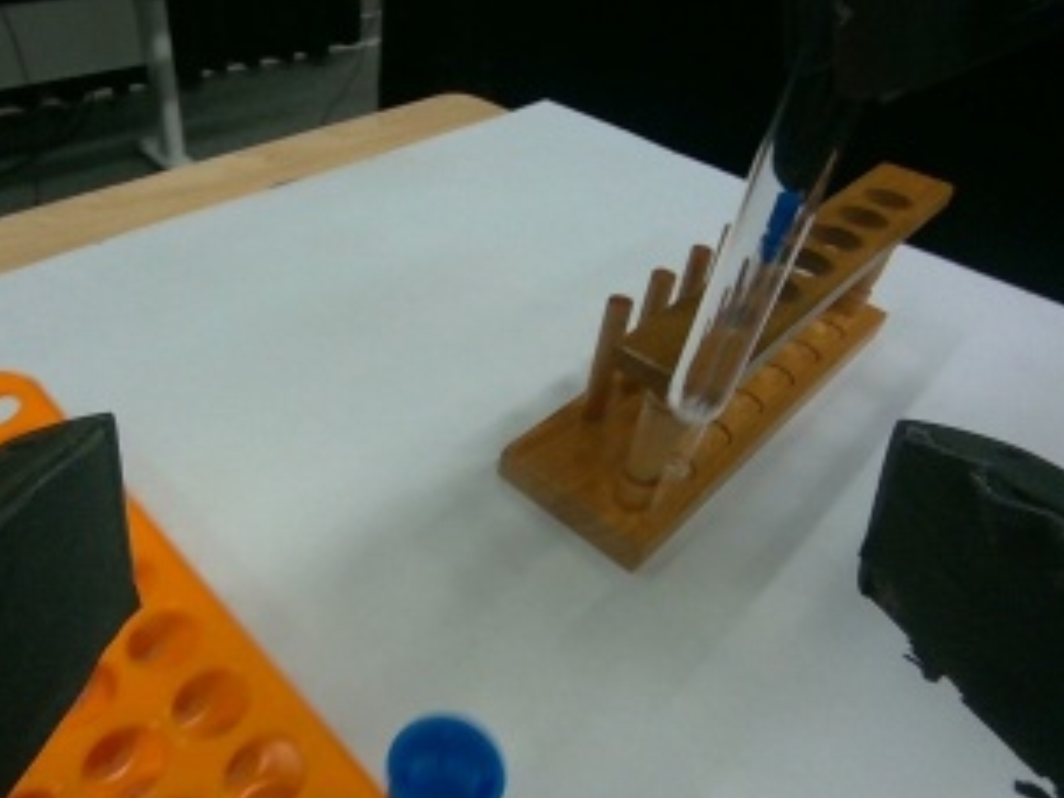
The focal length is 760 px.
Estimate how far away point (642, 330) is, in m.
0.248
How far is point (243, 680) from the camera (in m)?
0.187
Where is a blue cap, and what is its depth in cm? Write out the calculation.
Pixel: (446, 768)
Endpoints: (390, 775), (502, 775)
Apparent span = 502 − 390 = 112 px
Physical span ≈ 1.5 cm
Depth = focal length × physical span / apparent span = 760 × 1.5 / 112 = 10.2 cm
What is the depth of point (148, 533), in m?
0.217
